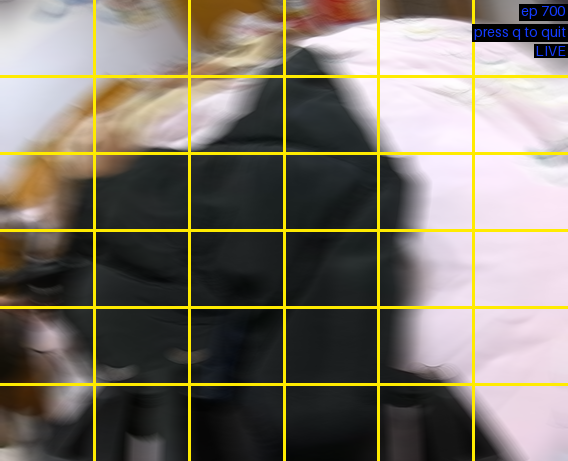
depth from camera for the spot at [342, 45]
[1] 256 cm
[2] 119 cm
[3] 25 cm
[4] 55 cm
4
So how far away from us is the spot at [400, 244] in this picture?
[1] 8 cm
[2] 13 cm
1
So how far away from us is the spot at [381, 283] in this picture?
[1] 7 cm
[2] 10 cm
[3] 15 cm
1
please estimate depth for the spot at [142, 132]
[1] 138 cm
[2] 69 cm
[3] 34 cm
2
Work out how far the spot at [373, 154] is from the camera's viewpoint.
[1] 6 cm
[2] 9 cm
2
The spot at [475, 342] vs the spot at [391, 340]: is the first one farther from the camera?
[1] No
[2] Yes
2
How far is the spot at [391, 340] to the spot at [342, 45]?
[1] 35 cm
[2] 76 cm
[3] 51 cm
2
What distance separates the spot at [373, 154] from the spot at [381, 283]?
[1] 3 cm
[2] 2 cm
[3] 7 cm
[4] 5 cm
4
